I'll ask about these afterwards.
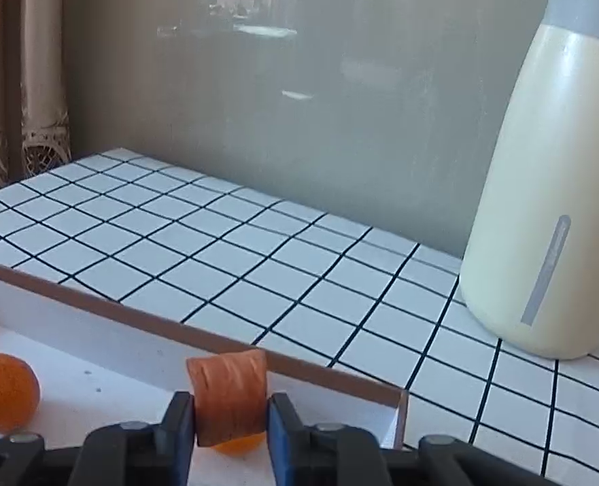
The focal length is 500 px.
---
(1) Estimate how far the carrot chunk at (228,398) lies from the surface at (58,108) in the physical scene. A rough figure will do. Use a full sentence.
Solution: The real-world distance between the surface at (58,108) and the carrot chunk at (228,398) is approximately 572mm.
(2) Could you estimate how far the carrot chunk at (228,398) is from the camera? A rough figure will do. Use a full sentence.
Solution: The image puts the carrot chunk at (228,398) at a depth of 133mm.
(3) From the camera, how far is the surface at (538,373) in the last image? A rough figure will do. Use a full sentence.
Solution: The camera sees the surface at (538,373) in the last image at a depth of 313mm.
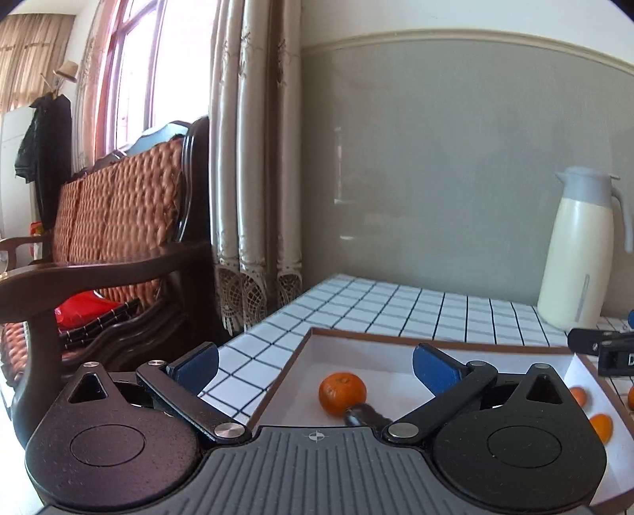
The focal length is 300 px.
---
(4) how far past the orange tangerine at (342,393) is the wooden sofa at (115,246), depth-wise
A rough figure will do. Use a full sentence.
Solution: From the camera, the wooden sofa at (115,246) is more distant than the orange tangerine at (342,393) by 571mm.
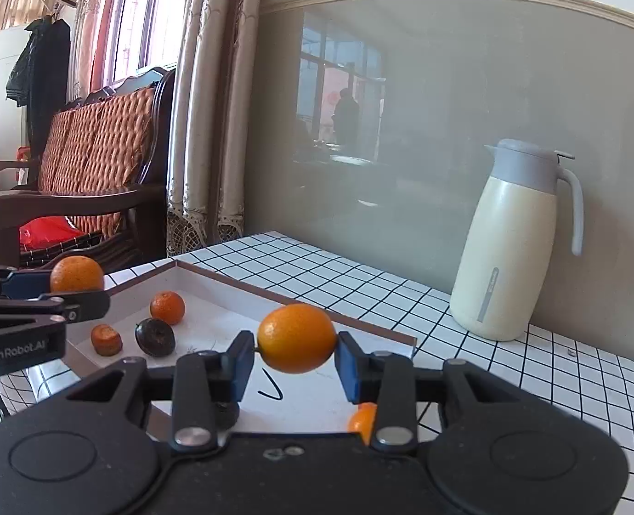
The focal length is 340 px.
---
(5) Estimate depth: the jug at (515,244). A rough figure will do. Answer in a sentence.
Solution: The camera's distance to the jug at (515,244) comes out to 388mm.
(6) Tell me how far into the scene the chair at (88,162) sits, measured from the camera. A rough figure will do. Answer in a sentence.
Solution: The camera's distance to the chair at (88,162) comes out to 1051mm.
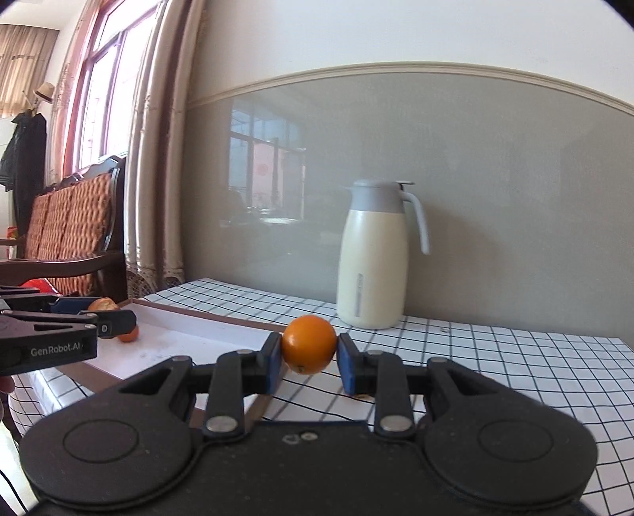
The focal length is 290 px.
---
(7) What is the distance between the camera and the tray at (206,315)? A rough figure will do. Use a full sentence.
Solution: The range from the camera to the tray at (206,315) is 456mm.
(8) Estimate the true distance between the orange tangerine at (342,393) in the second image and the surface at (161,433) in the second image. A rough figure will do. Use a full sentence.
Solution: The distance from the orange tangerine at (342,393) in the second image to the surface at (161,433) in the second image is 201mm.
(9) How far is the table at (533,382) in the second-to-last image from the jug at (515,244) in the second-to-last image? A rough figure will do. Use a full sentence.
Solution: The jug at (515,244) in the second-to-last image lies at a distance from the table at (533,382) in the second-to-last image of about 176mm.
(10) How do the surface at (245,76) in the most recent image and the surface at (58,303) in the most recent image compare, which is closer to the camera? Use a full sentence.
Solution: Of the surface at (245,76) in the most recent image and the surface at (58,303) in the most recent image, the one in front from the camera's view is the surface at (58,303) in the most recent image.
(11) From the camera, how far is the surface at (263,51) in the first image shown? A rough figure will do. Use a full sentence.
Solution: Measured from the camera, the surface at (263,51) in the first image shown is 491mm away.
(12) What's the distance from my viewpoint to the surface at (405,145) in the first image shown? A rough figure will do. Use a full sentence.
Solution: The range from the camera to the surface at (405,145) in the first image shown is 460mm.
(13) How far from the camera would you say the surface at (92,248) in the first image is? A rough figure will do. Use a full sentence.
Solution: From where the picture was taken, the surface at (92,248) in the first image is about 375mm away.
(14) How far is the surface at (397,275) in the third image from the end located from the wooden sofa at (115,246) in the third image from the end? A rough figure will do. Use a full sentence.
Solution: The Euclidean distance from the surface at (397,275) in the third image from the end to the wooden sofa at (115,246) in the third image from the end measures 857mm.
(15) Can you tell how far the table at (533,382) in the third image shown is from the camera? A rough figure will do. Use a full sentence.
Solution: The table at (533,382) in the third image shown lies at roughly 342mm from the camera.
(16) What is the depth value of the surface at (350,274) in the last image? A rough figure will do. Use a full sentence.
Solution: The camera sees the surface at (350,274) in the last image at a depth of 531mm.
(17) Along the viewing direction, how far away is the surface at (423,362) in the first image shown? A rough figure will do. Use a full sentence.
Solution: The camera depth at the surface at (423,362) in the first image shown is 309mm.
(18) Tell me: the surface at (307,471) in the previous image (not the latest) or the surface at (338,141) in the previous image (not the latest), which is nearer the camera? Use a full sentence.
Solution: Of the surface at (307,471) in the previous image (not the latest) and the surface at (338,141) in the previous image (not the latest), the shallower in depth is the surface at (307,471) in the previous image (not the latest).
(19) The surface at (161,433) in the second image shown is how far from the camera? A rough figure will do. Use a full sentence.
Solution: The camera's distance to the surface at (161,433) in the second image shown comes out to 54mm.
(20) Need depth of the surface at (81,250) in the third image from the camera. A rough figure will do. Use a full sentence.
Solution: The depth of the surface at (81,250) in the third image is 731mm.
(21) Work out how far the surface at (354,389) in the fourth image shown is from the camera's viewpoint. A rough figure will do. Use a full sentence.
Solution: From where the picture was taken, the surface at (354,389) in the fourth image shown is about 95mm away.
